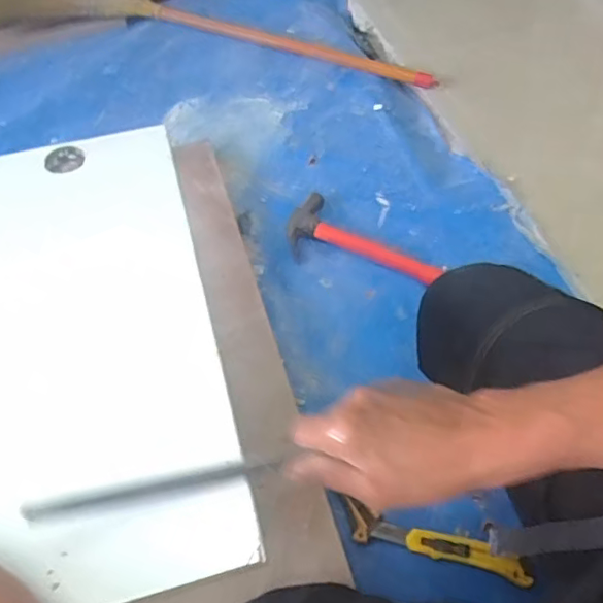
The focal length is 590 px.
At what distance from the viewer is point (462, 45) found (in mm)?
1197

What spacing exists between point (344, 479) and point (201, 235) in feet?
1.990

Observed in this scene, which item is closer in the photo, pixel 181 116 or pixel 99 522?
pixel 99 522

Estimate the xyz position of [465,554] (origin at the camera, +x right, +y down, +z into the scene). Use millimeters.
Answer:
(190, 292, 680)

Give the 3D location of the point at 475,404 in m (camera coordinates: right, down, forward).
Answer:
(0.110, 0.065, 0.371)

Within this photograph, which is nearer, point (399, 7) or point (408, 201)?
point (408, 201)

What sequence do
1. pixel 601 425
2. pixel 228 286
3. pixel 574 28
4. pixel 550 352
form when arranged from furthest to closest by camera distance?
pixel 574 28, pixel 228 286, pixel 550 352, pixel 601 425

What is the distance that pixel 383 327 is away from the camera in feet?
2.795

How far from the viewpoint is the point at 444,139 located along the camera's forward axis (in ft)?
3.568

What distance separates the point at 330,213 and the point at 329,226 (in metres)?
0.040

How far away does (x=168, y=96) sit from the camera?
3.830 feet

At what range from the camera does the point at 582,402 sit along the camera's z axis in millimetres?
335

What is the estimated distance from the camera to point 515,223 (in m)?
0.953

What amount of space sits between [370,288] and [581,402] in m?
0.565

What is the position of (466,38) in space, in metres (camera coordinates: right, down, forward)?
(0.345, -0.549, 1.212)

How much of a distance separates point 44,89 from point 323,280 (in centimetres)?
69.4

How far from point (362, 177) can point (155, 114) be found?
0.435 meters

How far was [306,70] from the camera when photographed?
45.80 inches

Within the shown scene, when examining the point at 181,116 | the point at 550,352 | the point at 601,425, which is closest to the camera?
the point at 601,425

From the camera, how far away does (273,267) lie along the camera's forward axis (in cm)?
93.0

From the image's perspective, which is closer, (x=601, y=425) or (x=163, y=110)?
(x=601, y=425)

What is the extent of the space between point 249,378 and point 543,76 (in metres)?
0.834

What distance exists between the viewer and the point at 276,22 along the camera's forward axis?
4.211 ft
